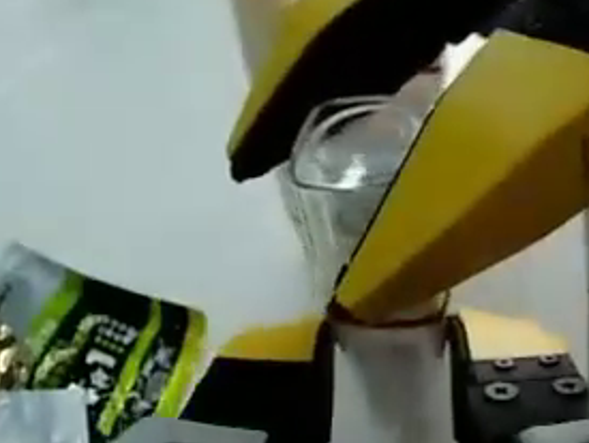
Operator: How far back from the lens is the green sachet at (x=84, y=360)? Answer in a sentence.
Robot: The estimated depth of the green sachet at (x=84, y=360) from the camera is 19.4 cm.
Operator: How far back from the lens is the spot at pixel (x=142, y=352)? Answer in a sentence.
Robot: The estimated depth of the spot at pixel (x=142, y=352) from the camera is 19.4 cm.
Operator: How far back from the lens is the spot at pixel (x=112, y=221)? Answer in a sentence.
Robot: The estimated depth of the spot at pixel (x=112, y=221) from the camera is 25.4 cm.
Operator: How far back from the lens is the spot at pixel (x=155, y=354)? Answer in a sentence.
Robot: The estimated depth of the spot at pixel (x=155, y=354) from the camera is 19.3 cm.
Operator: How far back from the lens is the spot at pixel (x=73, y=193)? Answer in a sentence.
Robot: The estimated depth of the spot at pixel (x=73, y=193) from the camera is 27.7 cm.
